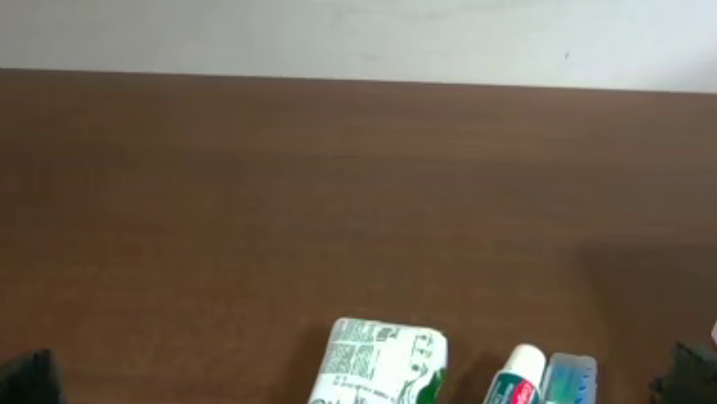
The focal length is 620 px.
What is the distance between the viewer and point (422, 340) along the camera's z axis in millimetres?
293

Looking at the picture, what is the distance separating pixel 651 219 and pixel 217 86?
1.352 feet

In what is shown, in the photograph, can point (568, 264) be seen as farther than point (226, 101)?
No

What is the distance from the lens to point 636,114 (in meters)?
0.564

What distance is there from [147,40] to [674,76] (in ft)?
1.732

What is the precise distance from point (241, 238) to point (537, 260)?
7.48 inches

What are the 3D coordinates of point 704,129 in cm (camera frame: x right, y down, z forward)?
(30.9, -6.4, 53.9)

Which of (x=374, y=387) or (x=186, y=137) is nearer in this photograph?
(x=374, y=387)

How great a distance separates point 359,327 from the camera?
299 mm

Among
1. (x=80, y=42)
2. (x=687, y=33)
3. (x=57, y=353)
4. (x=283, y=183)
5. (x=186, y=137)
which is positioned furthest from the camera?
(x=80, y=42)

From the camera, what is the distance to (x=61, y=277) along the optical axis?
37.2cm

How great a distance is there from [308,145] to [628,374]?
0.298 m

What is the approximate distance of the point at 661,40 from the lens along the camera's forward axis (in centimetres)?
57.4

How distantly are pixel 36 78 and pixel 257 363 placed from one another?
0.460 m

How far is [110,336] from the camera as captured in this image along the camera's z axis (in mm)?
334

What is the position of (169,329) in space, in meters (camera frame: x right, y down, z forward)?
(-0.102, 0.068, 0.339)

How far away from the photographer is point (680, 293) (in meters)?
0.364

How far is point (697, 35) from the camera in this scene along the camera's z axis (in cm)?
56.9

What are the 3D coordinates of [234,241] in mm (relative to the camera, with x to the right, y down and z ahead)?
(-80, 25, 403)

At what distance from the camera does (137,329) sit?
13.35 inches

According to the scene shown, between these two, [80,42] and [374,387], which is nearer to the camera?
[374,387]

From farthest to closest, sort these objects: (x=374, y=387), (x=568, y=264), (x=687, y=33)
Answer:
1. (x=687, y=33)
2. (x=568, y=264)
3. (x=374, y=387)

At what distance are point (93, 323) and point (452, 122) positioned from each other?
0.336m
